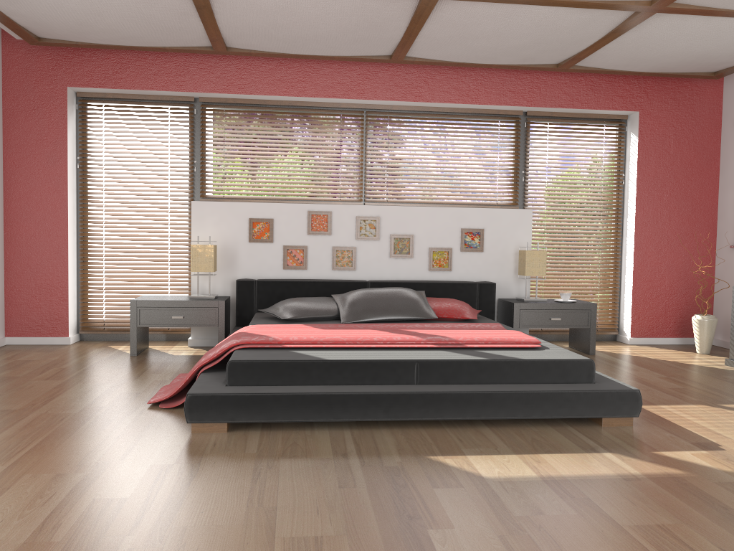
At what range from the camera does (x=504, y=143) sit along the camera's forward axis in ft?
19.1

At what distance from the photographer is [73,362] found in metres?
4.49

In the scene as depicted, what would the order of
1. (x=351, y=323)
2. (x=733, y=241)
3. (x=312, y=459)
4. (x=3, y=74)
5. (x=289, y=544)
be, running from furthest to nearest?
1. (x=733, y=241)
2. (x=3, y=74)
3. (x=351, y=323)
4. (x=312, y=459)
5. (x=289, y=544)

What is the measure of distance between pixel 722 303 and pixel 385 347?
385 cm

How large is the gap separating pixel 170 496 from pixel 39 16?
3.52 meters

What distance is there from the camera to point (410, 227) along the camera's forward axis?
5.42 metres

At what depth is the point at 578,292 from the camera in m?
5.91

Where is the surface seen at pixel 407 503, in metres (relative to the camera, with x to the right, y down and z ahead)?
(0.14, 0.77, 2.16)

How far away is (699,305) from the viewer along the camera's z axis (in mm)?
5864

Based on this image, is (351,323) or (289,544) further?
(351,323)

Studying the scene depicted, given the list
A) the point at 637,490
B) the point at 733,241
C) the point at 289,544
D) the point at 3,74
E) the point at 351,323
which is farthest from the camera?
the point at 733,241

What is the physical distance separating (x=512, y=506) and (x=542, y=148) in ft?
14.3

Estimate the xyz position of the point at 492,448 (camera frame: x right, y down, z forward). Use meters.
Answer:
(0.55, 0.75, 2.76)

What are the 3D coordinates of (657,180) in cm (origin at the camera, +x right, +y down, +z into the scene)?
(263, -86, 575)

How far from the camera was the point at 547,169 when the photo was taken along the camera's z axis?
5.82m

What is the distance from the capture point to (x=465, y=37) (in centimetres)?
446

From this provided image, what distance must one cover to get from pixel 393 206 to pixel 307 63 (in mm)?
1397

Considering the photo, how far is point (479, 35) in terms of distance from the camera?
4403mm

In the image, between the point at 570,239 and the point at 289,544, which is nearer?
the point at 289,544

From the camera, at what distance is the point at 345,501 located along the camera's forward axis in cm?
216

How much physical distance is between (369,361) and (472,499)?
1.04 m

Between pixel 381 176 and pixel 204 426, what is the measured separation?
3288 mm

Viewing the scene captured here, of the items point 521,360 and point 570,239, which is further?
point 570,239
